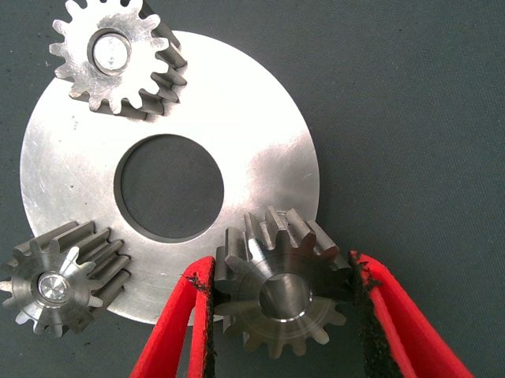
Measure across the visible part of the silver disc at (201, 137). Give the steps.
Real size ~ 11.4 cm
Opposite edges: (75, 220), (281, 85)
Apparent size = sqrt((281 - 75)**2 + (220 - 85)**2) = 246 px
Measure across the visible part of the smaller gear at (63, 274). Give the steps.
Real size ~ 4.1 cm
Opposite edges: (45, 234), (86, 325)
Apparent size = sqrt((86 - 45)**2 + (325 - 234)**2) = 100 px
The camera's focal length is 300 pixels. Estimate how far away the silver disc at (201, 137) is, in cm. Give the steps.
Distance from the camera = focal length * real size / apparent size = 300 * 11.4 / 246 = 13.9 cm
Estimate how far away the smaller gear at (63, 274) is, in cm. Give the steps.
Distance from the camera = focal length * real size / apparent size = 300 * 4.1 / 100 = 12.3 cm
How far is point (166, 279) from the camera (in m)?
0.15
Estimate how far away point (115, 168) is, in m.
0.14
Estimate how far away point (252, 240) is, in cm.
8.8
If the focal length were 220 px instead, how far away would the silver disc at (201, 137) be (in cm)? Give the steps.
Distance from the camera = focal length * real size / apparent size = 220 * 11.4 / 246 = 10.2 cm
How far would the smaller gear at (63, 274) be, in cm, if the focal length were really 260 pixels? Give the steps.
Distance from the camera = focal length * real size / apparent size = 260 * 4.1 / 100 = 10.7 cm
